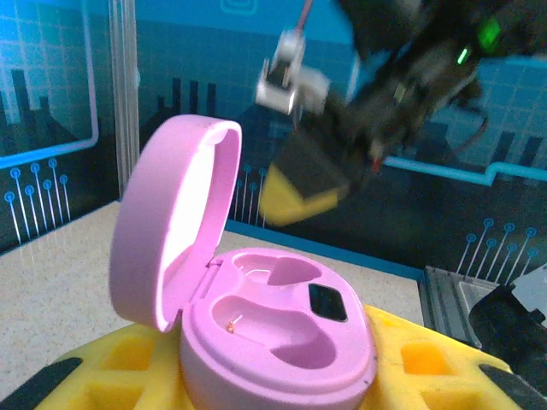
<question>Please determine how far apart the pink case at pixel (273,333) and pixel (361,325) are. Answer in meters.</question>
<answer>Straight line: 0.018 m.</answer>
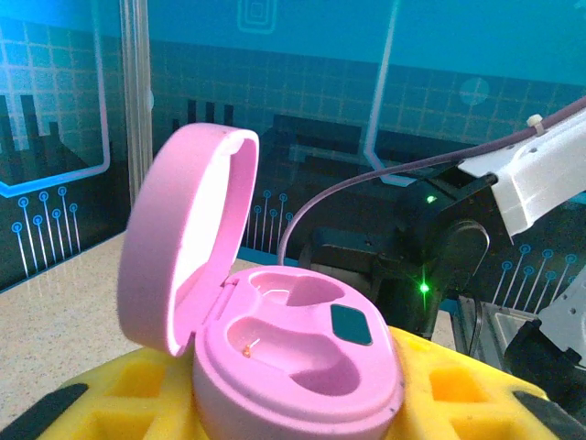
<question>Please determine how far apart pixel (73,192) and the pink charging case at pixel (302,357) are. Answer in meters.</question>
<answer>Straight line: 0.749 m.</answer>
